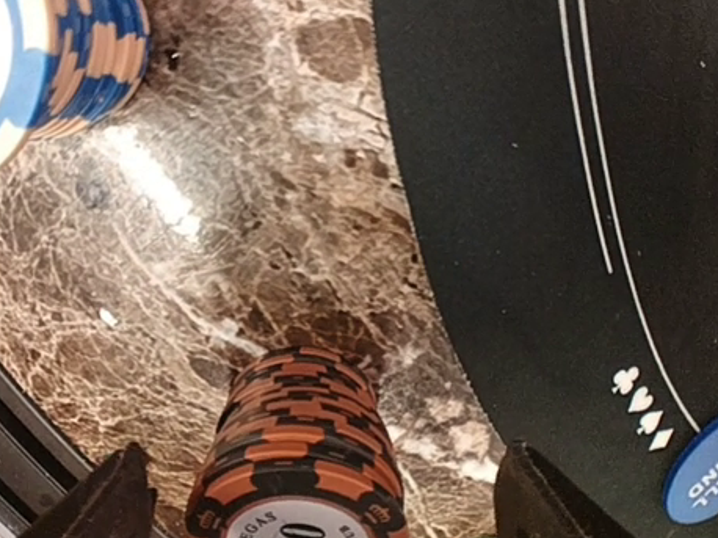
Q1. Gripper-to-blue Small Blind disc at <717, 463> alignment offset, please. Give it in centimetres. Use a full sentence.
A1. In the plane at right angles to the fingers, the tool must move to align with the blue Small Blind disc at <717, 463> by 13.4 centimetres to the right and 4.9 centimetres down.

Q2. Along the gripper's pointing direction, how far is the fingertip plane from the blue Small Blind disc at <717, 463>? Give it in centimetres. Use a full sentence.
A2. For the fingertips to be even with the blue Small Blind disc at <717, 463>, the arm must advance 2.2 centimetres.

